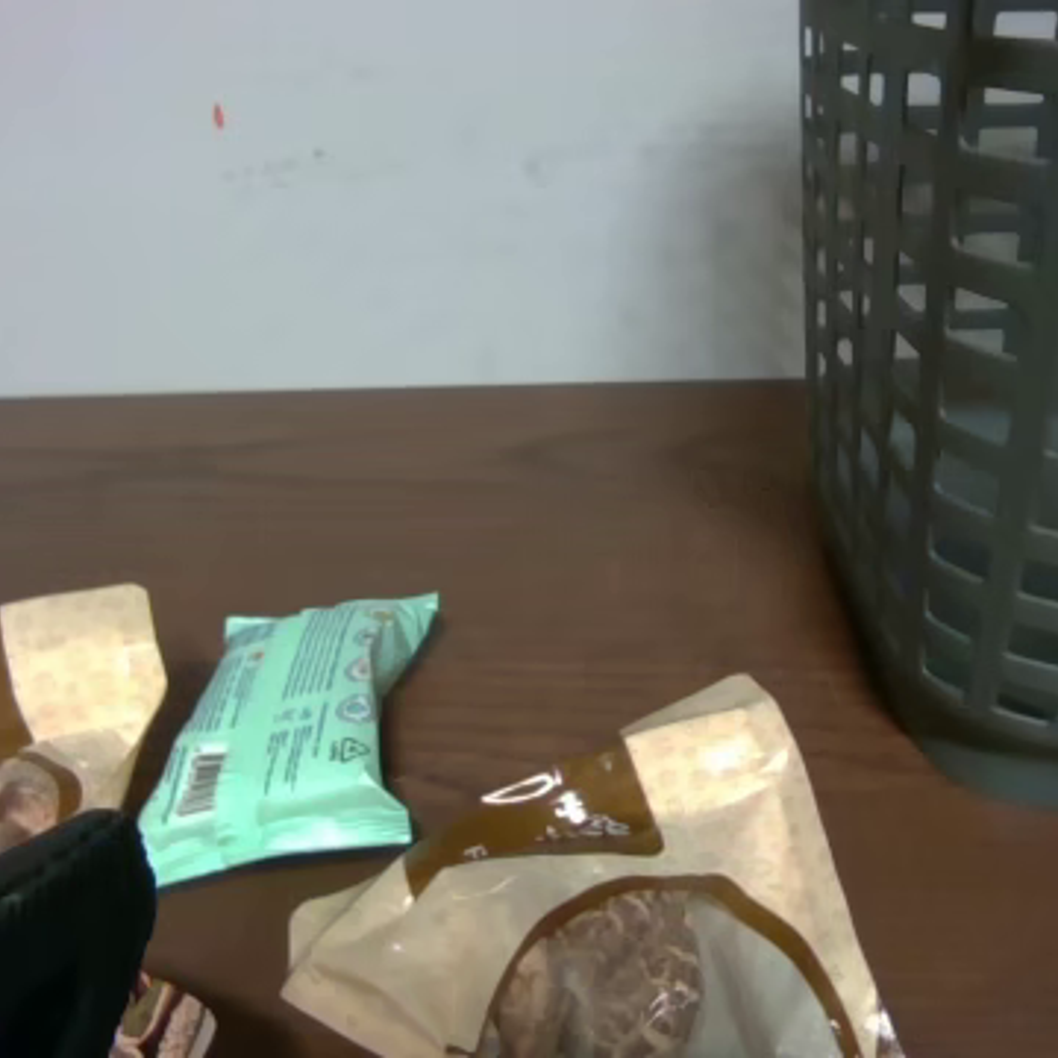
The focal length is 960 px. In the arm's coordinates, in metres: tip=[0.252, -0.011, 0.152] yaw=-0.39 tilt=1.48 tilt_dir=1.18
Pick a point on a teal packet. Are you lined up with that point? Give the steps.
Teal packet: at (289, 733)
Going straight down, the gripper lands: below the image
Offset right in the image ≈ -0.100 m
Offset up in the image ≈ 0.162 m
Image right, in the arm's axes = (cos(yaw), sin(yaw)) = (cos(-0.39), sin(-0.39)) = (0.925, -0.380)
Image up, in the arm's axes = (-sin(yaw), cos(yaw)) = (0.380, 0.925)
Move = offset right · image right + offset up · image up = -0.100 · (0.925, -0.380) + 0.162 · (0.380, 0.925) = (-0.031, 0.188) m
New position = tip + move = (0.252, -0.011) + (-0.031, 0.188) = (0.221, 0.177) m
Length of the move = √((-0.031)² + 0.188²) = 0.191 m
Lined up (within 0.02 m)? 0.191 ≥ 0.02, so no
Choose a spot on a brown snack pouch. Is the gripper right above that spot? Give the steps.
Brown snack pouch: at (595, 912)
Going straight down, the gripper lands: below the image
Offset right in the image ≈ -0.002 m
Offset up in the image ≈ 0.087 m
Image right, in the arm's axes = (cos(yaw), sin(yaw)) = (cos(-0.39), sin(-0.39)) = (0.925, -0.380)
Image up, in the arm's axes = (-sin(yaw), cos(yaw)) = (0.380, 0.925)
Move = offset right · image right + offset up · image up = -0.002 · (0.925, -0.380) + 0.087 · (0.380, 0.925) = (0.031, 0.081) m
New position = tip + move = (0.252, -0.011) + (0.031, 0.081) = (0.283, 0.070) m
Length of the move = √(0.031² + 0.081²) = 0.087 m
Lined up (within 0.02 m)? 0.087 ≥ 0.02, so no
